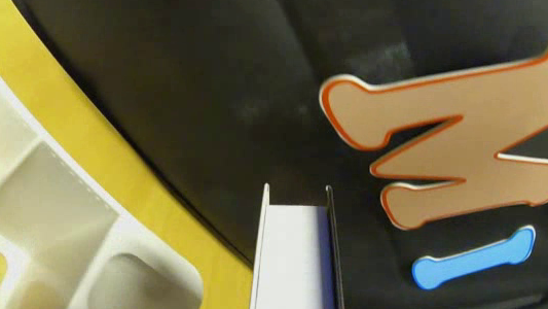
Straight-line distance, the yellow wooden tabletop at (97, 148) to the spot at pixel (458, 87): 423mm.
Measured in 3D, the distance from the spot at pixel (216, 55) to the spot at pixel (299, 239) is 216mm.
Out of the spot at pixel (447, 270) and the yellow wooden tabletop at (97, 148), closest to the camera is the yellow wooden tabletop at (97, 148).
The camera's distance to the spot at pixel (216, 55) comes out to 289mm.
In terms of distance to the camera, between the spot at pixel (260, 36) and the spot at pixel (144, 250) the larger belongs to the spot at pixel (260, 36).
